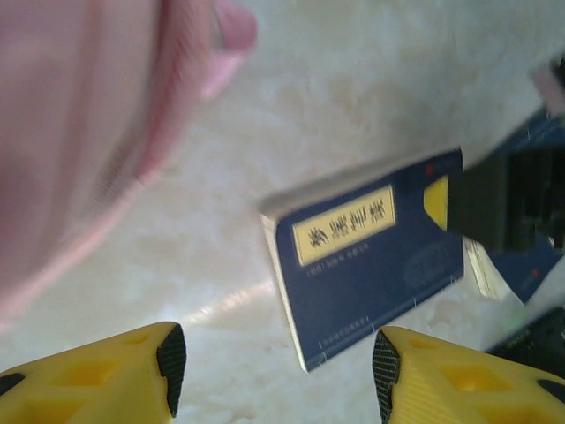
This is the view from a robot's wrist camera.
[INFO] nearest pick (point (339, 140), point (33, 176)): point (33, 176)
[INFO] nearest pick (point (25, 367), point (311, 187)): point (25, 367)
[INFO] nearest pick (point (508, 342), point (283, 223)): point (283, 223)
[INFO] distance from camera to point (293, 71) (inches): 9
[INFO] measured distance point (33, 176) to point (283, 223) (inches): 6
